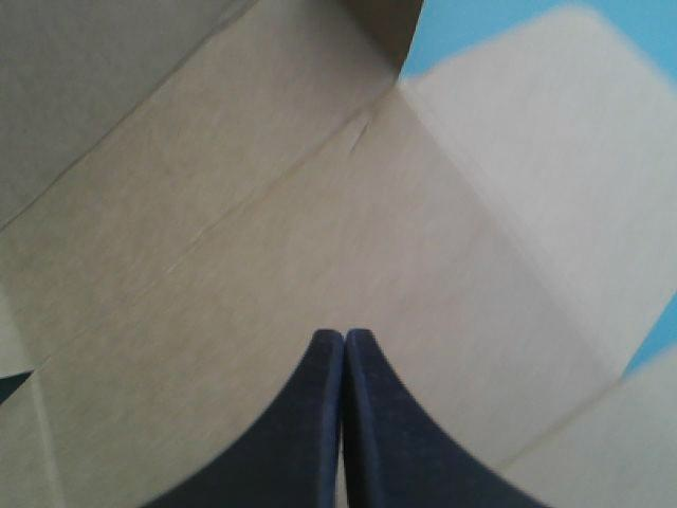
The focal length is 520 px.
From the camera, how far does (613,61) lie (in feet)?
1.56

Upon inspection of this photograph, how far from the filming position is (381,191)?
405 mm

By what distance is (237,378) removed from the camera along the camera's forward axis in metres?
0.33

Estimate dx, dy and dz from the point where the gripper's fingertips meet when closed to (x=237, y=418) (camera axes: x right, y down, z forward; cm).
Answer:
(-6.2, 8.2, 19.5)

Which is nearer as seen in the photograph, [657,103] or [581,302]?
[581,302]

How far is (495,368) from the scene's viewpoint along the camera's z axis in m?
0.33

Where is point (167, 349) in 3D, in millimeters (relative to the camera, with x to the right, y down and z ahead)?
(-110, 78, 341)

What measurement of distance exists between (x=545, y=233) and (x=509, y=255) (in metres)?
0.03

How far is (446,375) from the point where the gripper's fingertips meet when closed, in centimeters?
22.7

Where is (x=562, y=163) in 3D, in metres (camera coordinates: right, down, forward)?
(0.178, -0.052, 0.416)

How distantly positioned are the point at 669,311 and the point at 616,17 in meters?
0.31

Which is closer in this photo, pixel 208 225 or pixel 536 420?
pixel 536 420

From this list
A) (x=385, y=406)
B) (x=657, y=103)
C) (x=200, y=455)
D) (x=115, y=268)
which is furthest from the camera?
(x=657, y=103)

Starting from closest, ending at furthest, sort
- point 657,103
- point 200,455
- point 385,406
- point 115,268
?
point 385,406, point 200,455, point 115,268, point 657,103

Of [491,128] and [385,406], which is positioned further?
[491,128]

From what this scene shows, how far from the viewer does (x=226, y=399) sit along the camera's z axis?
0.32 m

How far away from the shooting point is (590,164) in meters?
0.41

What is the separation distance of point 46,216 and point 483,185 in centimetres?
33.3

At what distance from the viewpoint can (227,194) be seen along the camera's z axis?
1.330ft

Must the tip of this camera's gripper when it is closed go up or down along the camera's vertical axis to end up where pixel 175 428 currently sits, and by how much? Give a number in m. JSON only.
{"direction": "down", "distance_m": 0.086}

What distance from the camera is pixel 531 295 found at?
1.176 ft

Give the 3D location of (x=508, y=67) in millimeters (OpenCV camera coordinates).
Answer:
(154, -146, 474)

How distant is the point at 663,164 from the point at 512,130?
118 millimetres

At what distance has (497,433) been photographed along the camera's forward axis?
0.31m

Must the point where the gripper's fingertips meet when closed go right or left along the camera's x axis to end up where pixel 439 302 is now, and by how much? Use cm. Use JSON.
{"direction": "right", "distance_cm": 6.8}

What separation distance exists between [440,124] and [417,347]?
196 millimetres

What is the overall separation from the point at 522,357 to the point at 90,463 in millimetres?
268
